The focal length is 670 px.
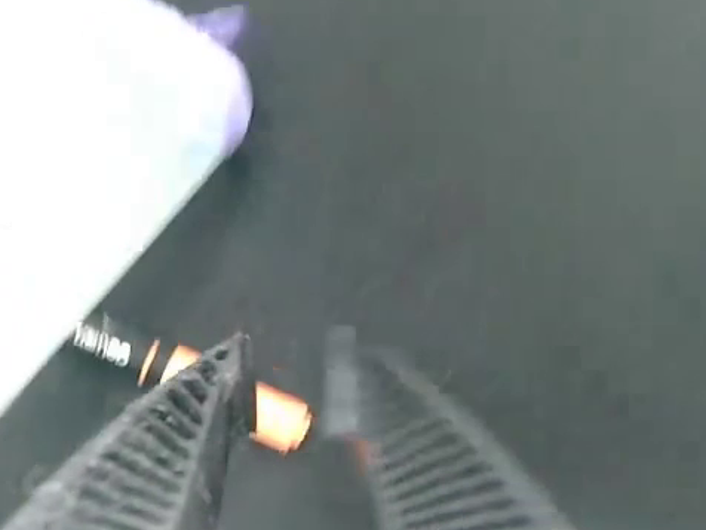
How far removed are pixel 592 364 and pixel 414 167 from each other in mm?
86

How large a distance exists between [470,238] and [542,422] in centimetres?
6.2

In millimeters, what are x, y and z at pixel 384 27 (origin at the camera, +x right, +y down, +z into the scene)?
(12, -88, 250)

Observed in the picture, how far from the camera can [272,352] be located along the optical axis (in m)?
0.19

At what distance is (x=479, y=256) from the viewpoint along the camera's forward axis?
0.22 metres

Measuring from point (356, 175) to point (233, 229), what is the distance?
0.05 m

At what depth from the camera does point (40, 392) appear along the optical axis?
0.17m

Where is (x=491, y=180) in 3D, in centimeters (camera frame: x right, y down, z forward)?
(4.8, -2.9, 23.5)

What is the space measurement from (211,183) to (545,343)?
0.382 feet

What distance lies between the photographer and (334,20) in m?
0.25

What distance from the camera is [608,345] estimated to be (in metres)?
0.22

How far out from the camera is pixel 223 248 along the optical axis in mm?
202

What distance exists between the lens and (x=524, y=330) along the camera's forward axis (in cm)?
21.5

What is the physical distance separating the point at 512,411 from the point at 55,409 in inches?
5.06

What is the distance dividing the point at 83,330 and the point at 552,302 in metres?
0.14

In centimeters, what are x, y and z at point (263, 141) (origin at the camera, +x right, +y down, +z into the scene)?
(-3.0, -4.1, 22.1)

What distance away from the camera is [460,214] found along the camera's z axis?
0.745 feet

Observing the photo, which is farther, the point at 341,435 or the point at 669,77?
the point at 669,77

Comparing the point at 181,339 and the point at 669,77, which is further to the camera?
the point at 669,77

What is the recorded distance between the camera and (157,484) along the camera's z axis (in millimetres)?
92
